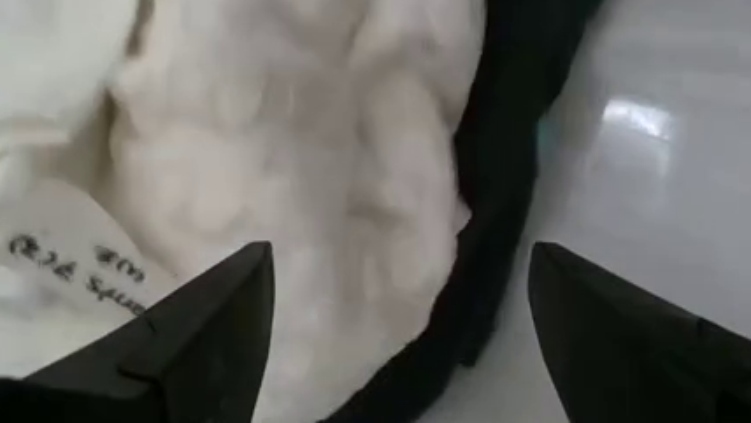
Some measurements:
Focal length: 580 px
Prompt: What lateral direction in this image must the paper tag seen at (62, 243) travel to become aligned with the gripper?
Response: right

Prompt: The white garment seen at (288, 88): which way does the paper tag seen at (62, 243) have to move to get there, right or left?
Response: right

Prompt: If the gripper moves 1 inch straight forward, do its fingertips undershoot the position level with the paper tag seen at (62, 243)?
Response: Yes.

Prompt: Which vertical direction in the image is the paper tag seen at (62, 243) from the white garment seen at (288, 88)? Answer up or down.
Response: down

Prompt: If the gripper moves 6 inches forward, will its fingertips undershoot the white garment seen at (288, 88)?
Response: No.

